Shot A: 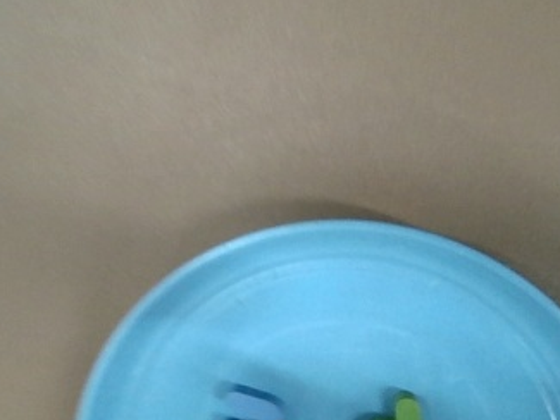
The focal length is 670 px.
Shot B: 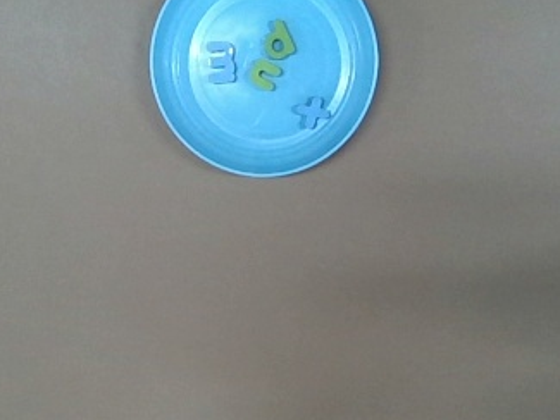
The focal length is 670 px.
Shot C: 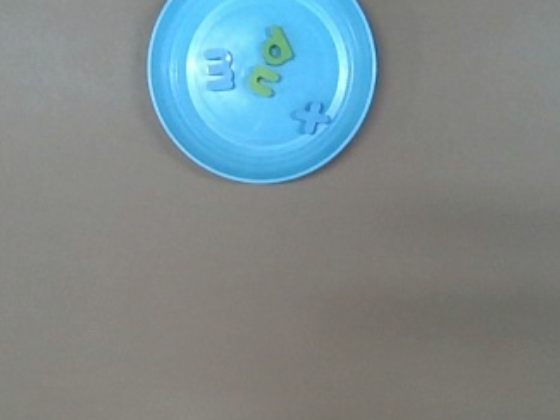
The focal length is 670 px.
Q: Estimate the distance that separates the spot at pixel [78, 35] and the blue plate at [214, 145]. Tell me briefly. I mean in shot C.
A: I'd say 160 millimetres.
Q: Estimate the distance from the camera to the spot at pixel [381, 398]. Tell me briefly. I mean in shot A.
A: I'd estimate 245 millimetres.
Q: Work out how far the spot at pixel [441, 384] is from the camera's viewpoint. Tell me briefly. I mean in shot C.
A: About 646 millimetres from the camera.
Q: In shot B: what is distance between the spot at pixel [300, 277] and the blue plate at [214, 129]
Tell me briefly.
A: Somewhere around 163 millimetres.
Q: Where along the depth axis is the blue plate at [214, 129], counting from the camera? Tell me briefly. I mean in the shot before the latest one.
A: Approximately 609 millimetres.
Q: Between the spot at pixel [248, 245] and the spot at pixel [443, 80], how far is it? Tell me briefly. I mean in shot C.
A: About 232 millimetres, straight-line.
